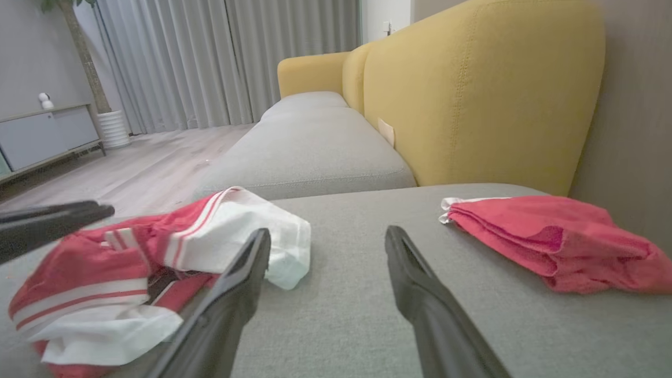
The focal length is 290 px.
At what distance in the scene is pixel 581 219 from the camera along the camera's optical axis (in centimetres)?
29.6

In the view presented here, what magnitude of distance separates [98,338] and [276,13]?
3.883 metres

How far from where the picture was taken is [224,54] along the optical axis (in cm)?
348.6

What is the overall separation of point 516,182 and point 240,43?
3.661 m

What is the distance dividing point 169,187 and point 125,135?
77.52 inches

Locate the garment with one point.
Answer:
(144, 260)

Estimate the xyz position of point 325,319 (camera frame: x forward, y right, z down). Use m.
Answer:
(0.224, -0.009, 0.107)

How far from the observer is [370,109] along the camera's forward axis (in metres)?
1.407

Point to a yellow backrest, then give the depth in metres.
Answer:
(474, 80), 0.543 metres

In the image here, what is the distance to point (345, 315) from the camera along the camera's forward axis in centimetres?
22.6

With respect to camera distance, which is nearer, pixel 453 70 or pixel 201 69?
pixel 453 70

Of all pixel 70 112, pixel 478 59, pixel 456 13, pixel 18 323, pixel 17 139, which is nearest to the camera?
pixel 18 323

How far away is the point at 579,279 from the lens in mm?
230

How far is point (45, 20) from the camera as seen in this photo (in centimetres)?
253.7

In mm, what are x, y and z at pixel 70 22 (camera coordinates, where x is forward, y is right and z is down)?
(2628, -2545, -1610)

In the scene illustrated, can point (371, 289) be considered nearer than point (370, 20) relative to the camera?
Yes

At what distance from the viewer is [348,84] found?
7.070ft

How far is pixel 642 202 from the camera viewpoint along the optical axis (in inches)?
19.77

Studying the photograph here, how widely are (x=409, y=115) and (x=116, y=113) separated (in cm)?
337.0
